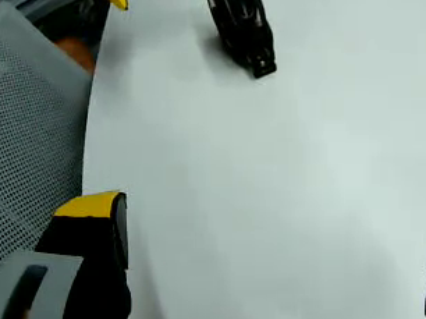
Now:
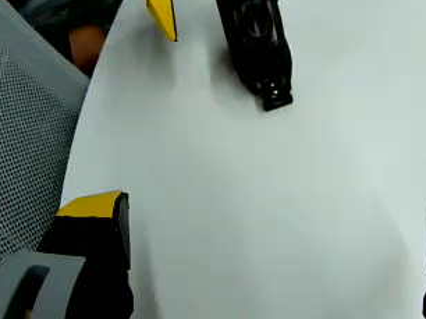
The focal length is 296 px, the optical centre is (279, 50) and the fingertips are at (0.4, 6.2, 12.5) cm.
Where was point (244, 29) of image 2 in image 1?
[234, 13]
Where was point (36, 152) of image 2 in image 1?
[52, 144]
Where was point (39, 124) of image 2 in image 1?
[51, 119]
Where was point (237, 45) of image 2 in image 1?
[227, 27]
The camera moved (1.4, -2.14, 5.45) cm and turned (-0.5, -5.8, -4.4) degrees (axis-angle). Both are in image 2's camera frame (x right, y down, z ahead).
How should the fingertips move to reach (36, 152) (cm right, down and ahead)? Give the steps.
Same point in image 1: (52, 144)
Lens distortion: too large to triangulate
Depth by eye: about 19.7 cm
Right of the camera: about -22.9 cm
Down from the camera: about 9.6 cm
Offset = (right, down, depth) - fingertips = (-22.9, 9.6, 19.7) - (0.4, 6.2, 12.5) = (-23.3, 3.4, 7.2) cm
Would closing now pinch that exact spot? no
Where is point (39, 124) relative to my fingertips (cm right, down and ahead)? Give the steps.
Same point in image 1: (51, 119)
Lens distortion: too large to triangulate
Depth by eye: about 21.8 cm
Right of the camera: about -24.1 cm
Down from the camera: about 7.4 cm
Offset = (right, down, depth) - fingertips = (-24.1, 7.4, 21.8) - (0.4, 6.2, 12.5) = (-24.5, 1.2, 9.3) cm
Would closing now pinch that exact spot? no
